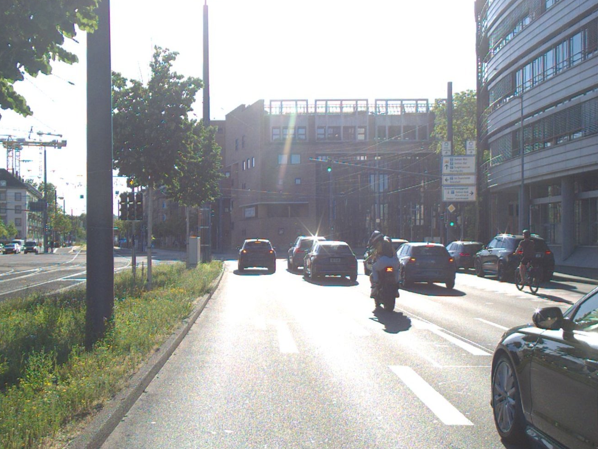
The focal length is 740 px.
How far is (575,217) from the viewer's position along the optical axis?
3700 cm

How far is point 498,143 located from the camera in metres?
46.0

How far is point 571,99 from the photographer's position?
3551 centimetres

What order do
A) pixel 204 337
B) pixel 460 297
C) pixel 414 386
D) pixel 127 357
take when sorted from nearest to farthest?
pixel 414 386 < pixel 127 357 < pixel 204 337 < pixel 460 297

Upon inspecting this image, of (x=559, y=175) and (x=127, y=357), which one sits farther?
(x=559, y=175)

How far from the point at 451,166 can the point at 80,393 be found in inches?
1789

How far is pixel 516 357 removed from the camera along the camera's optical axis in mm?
5994

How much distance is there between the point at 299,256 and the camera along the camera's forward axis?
114ft

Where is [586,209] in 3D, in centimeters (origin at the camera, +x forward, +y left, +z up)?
(3702, -1415, 69)

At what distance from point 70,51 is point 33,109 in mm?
647

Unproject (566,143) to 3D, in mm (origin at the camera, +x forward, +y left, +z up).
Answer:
(35574, -12627, 3632)

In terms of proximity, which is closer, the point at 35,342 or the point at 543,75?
the point at 35,342

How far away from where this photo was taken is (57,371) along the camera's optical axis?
291 inches

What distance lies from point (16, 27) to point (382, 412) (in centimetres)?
449

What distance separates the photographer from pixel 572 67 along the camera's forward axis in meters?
34.9

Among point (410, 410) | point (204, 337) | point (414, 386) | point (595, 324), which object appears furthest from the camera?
point (204, 337)

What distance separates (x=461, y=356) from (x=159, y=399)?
182 inches

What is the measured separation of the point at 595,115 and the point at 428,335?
24440 millimetres

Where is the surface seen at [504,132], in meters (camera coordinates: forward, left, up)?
(44.51, -12.18, 5.21)

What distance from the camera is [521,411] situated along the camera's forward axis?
18.5 ft

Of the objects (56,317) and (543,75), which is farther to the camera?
(543,75)

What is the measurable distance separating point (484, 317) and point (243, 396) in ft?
29.7

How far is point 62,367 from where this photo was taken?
301 inches
